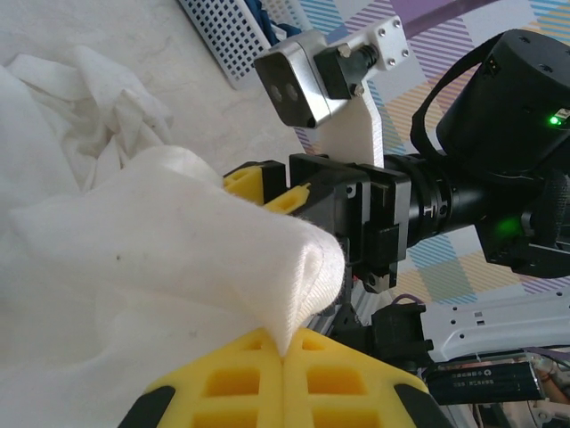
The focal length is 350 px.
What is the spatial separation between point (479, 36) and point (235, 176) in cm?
60.3

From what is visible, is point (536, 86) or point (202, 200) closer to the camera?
point (202, 200)

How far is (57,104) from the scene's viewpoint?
316 mm

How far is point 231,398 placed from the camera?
0.060 metres

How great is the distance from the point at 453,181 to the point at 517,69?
0.066 meters

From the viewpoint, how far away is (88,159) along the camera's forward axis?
29.0cm

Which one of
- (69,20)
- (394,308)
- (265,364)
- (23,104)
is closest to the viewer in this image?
(265,364)

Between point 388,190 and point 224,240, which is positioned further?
point 388,190

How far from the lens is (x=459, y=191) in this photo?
0.670 feet

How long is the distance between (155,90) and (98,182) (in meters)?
0.199

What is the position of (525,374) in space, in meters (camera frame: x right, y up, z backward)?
(0.398, -0.258, -0.562)

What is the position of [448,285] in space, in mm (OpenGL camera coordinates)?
(361, -151, -746)

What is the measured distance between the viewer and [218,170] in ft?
1.556

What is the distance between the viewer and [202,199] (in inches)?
4.10

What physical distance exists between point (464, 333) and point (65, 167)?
446 mm

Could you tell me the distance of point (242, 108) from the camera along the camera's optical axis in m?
0.581

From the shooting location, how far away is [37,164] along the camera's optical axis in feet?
0.787

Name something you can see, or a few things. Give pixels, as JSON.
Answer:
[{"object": "white cloth", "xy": [134, 267]}]
